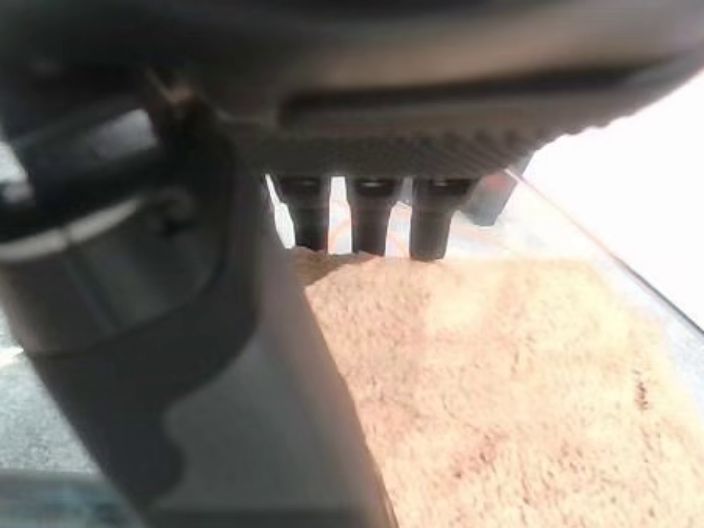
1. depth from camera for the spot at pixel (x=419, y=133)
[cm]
I'd say 6 centimeters.
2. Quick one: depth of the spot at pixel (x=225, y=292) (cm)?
Maybe 5 centimeters.
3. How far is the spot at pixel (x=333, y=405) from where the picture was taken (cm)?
That's 7 centimeters.
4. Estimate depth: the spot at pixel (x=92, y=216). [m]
Approximately 0.04 meters.
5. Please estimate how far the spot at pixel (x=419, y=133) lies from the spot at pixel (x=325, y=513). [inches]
The distance is about 2 inches.
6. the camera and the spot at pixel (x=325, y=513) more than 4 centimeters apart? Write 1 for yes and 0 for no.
1
